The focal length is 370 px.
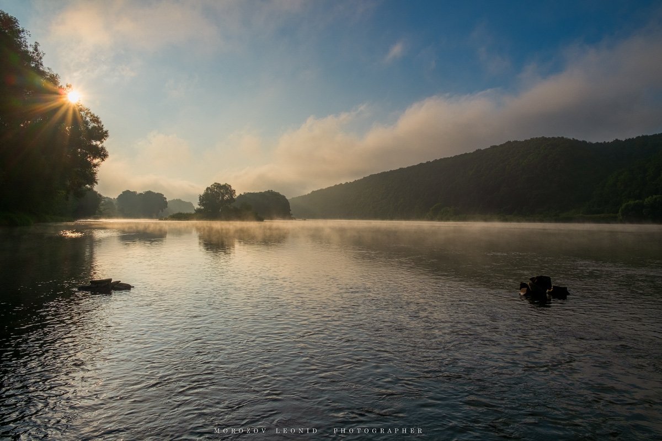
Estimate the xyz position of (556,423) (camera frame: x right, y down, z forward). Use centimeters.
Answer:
(590, 529, 961)

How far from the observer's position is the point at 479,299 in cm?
2411

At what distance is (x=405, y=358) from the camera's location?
13852 millimetres

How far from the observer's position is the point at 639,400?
1094cm

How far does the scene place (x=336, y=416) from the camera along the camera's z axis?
31.3 ft

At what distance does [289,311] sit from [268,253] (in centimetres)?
3001

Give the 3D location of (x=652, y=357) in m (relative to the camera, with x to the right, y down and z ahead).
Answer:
(12.60, 5.37, 14.41)

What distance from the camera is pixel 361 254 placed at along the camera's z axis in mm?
49094

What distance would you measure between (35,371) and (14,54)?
6868 centimetres

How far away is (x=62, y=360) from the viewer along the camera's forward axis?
13039mm

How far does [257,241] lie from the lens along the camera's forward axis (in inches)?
2820

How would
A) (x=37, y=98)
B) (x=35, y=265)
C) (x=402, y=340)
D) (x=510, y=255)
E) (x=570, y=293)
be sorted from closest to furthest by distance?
(x=402, y=340)
(x=570, y=293)
(x=35, y=265)
(x=510, y=255)
(x=37, y=98)

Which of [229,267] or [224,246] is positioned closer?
[229,267]

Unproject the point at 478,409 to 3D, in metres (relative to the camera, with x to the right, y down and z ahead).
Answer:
(4.06, 5.22, 10.13)

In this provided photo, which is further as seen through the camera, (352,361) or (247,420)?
(352,361)

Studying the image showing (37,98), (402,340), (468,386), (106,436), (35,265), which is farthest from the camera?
(37,98)

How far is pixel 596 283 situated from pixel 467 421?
27.6 m

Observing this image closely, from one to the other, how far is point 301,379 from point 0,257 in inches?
1693

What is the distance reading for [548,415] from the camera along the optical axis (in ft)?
32.6

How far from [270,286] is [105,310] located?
10.5m

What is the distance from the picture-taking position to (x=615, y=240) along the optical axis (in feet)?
252

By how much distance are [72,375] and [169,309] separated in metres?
8.69

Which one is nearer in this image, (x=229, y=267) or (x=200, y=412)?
(x=200, y=412)
